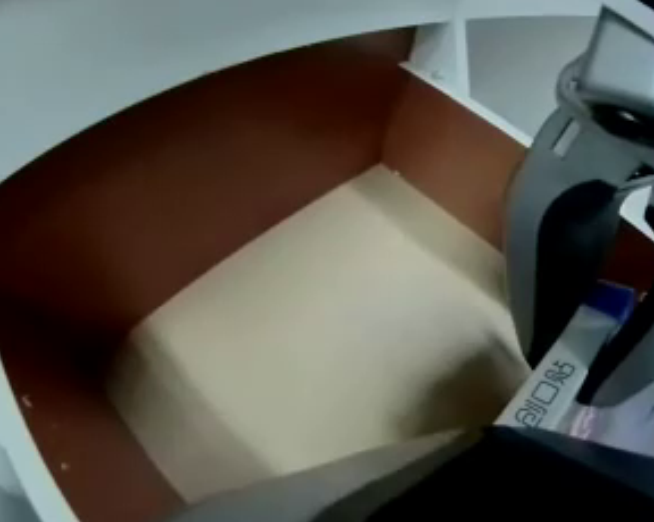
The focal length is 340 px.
[request] Would the surface at [441, 7] be more than 0.08 m from the camera in this shot? True or false?
[reply] true
[request] Depth-wise, which is further back, the surface at [214, 175] or the surface at [341, 144]?
[reply] the surface at [341, 144]
[request] i need the depth for the surface at [330, 432]
[reply] around 0.197 m
[request] Estimate how far from the lens the surface at [309, 371] is.
[reply] around 0.219 m
[request] The surface at [384, 173] — depth?
[reply] around 0.316 m
